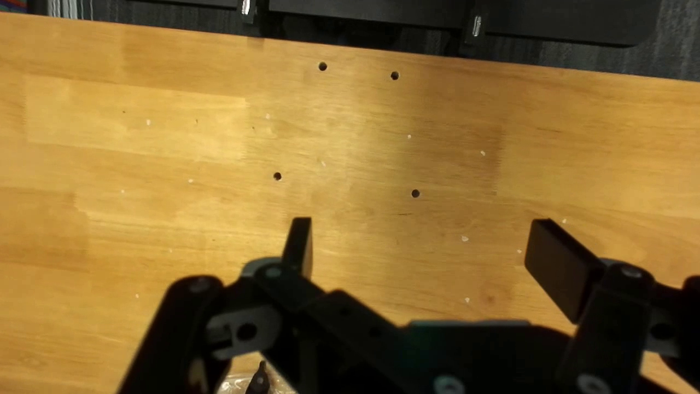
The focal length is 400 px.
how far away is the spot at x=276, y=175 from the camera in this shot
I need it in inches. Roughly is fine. 18 in
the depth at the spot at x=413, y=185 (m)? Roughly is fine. 0.45 m
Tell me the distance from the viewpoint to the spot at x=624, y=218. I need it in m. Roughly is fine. 0.44 m
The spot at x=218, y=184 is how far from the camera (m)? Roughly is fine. 0.47 m
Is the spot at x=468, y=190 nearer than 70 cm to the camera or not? yes
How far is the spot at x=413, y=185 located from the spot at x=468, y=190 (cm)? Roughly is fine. 6 cm
